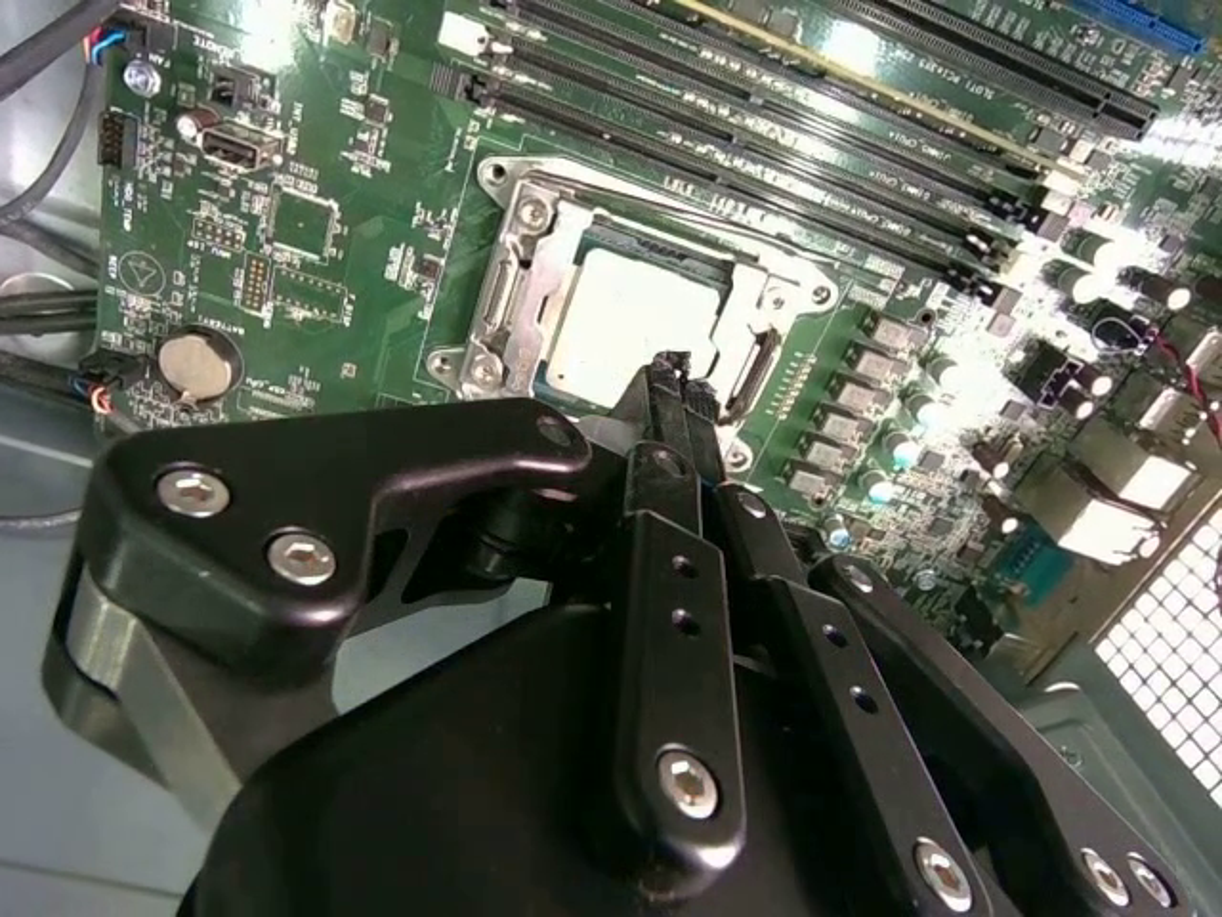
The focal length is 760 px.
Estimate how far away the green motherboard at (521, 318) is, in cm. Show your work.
Physical size ≈ 31.2 cm
Edge pixels: (102, 318), (1207, 318)
Apparent size = 1207 - 102 = 1105 px
Distance = focal length * physical size / apparent size = 760 * 31.2 / 1105 = 21.5 cm
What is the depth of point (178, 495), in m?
0.07
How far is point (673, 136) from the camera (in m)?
0.19
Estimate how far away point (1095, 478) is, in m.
0.22
